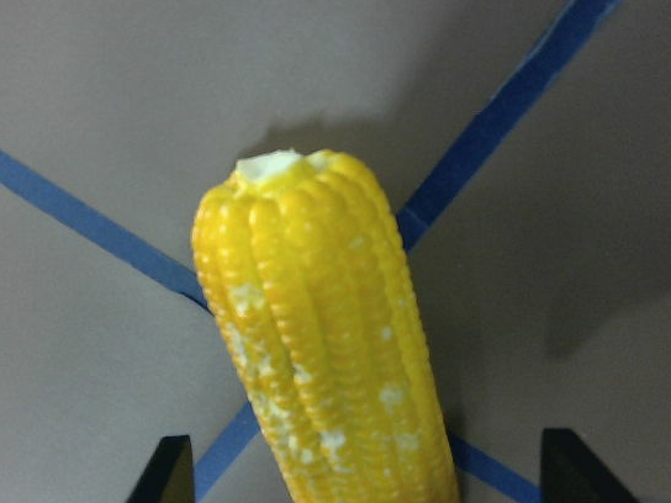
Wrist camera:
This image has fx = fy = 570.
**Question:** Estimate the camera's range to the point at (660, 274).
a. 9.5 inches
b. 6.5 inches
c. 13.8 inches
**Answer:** b

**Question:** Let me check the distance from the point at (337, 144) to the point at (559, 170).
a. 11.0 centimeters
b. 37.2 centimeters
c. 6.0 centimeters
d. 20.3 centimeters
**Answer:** c

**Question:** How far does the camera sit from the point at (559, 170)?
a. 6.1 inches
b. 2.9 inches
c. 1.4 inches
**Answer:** a

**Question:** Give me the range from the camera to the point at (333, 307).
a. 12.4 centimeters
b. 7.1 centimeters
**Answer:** a

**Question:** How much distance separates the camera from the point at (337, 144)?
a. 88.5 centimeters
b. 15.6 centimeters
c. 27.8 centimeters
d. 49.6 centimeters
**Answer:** b

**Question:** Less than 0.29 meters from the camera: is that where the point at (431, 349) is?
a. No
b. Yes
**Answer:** b

